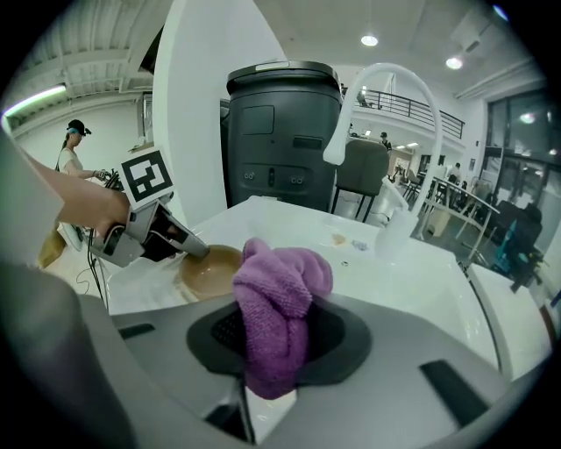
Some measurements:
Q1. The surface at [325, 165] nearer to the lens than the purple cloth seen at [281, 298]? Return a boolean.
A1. False

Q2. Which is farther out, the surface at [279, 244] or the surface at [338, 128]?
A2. The surface at [279, 244]

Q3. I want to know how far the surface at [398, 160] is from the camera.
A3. 130.2 in

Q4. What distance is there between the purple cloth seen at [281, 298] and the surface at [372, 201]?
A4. 50.1 in

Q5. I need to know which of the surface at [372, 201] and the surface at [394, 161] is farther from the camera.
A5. The surface at [394, 161]

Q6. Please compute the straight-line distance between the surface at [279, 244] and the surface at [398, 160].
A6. 211.5 in

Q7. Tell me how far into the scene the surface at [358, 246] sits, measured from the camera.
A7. 11.3 in

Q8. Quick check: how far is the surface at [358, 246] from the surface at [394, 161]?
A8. 205.6 in

